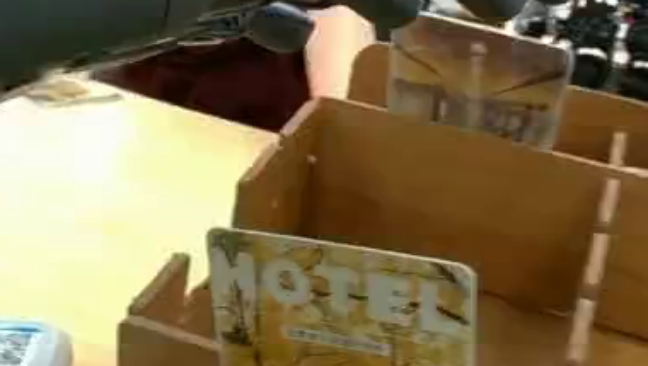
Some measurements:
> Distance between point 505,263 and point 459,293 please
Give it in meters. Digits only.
0.106
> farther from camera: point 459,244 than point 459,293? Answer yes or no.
Yes
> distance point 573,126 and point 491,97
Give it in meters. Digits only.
0.037
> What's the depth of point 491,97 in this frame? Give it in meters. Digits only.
0.216
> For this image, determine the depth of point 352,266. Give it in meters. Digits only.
0.134
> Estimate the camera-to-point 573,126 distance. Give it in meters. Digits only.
0.233
